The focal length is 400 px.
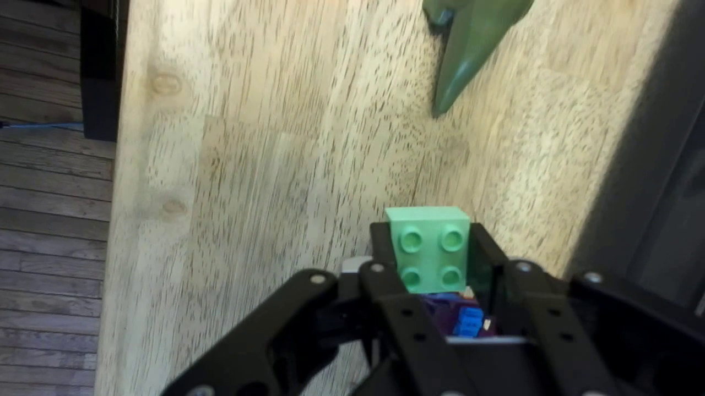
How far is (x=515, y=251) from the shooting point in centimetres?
28.6

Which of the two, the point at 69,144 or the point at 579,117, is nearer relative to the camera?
the point at 579,117

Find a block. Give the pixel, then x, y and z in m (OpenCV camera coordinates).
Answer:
[430, 251], at (0.030, 0.020, 0.162)

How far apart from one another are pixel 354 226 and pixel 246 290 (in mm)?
79

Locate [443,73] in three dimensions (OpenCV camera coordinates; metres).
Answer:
(0.050, -0.072, 0.228)

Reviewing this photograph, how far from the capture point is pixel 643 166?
0.268 metres

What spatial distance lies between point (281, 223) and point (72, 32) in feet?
3.461

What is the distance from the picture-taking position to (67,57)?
98.8 centimetres

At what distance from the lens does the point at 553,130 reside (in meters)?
0.268

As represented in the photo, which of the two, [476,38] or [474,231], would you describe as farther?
[476,38]

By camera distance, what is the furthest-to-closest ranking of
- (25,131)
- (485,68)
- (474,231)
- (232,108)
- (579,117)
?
(25,131) → (579,117) → (485,68) → (232,108) → (474,231)

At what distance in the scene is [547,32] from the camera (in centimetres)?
25.0

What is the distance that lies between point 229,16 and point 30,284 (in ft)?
4.169

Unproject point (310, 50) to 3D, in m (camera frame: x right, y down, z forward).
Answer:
(-0.025, -0.084, 0.226)

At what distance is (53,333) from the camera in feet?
3.824

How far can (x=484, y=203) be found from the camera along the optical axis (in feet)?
0.892

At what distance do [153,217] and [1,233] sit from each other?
3.840 feet

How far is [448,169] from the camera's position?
26.1 cm
